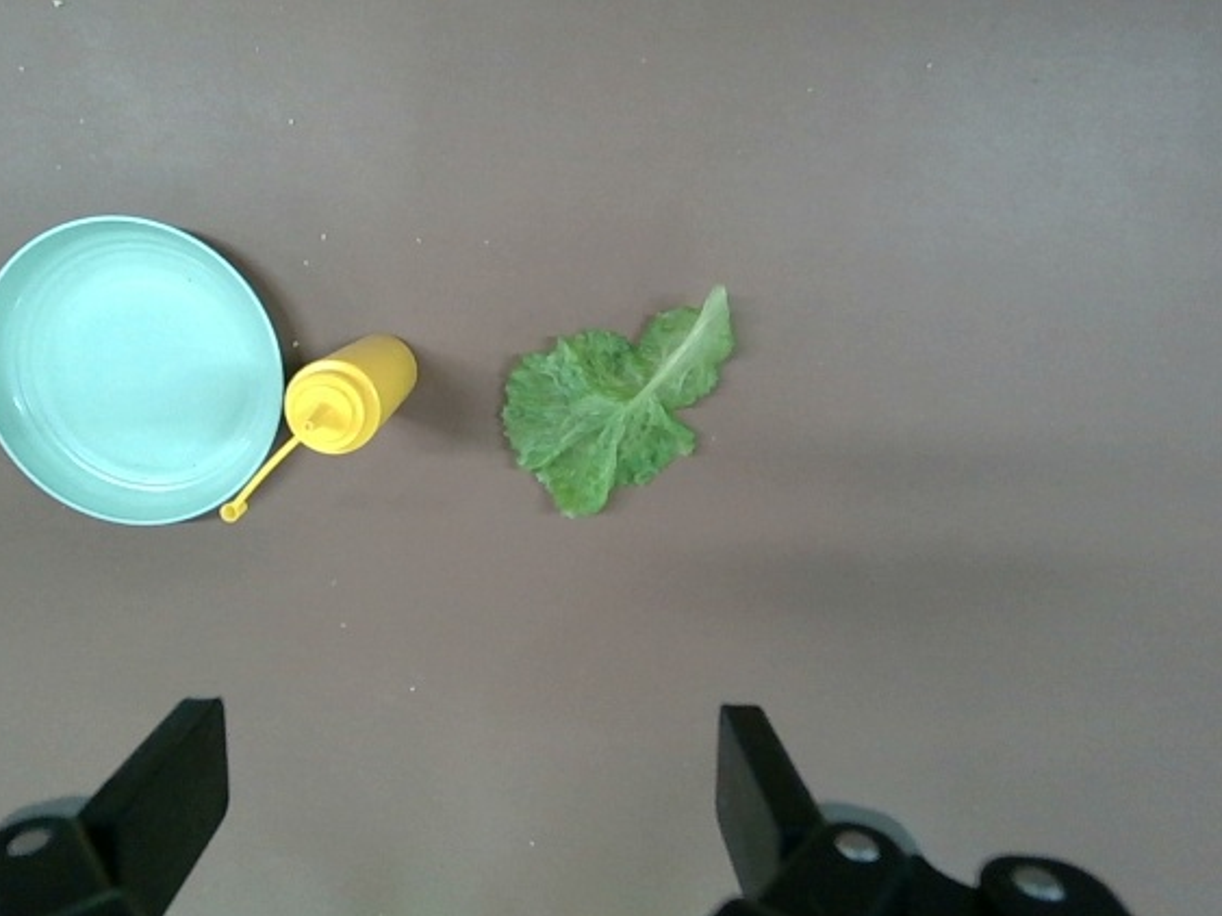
width of the mint-green plate (m)? Answer: ~0.197 metres
Which is closer to the camera if you compare the yellow squeeze bottle and the green lettuce leaf? Answer: The yellow squeeze bottle
From where this photo was taken, how far away is the mint-green plate (m)? Answer: ~0.547 metres
